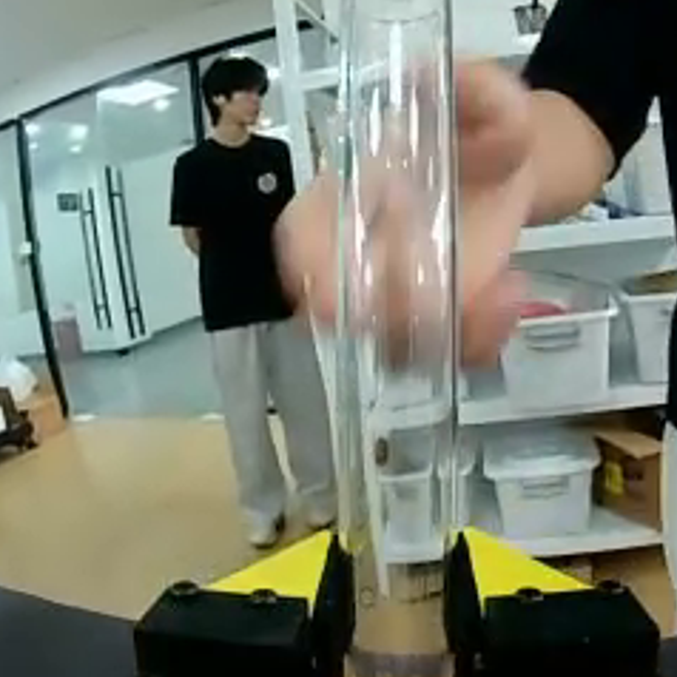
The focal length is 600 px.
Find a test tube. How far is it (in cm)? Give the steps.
Pixel: (399, 297)
Opposite edges: (339, 443), (456, 441)
Size in pixels = sqrt((456 - 339)^2 + (443 - 441)^2) = 117 px
Physical size: about 2.1 cm
Distance from the camera = focal length * physical size / size in pixels = 600 * 2.1 / 117 = 10.8 cm
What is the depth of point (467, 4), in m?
1.773
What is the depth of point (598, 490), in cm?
162.6
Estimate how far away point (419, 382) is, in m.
0.106
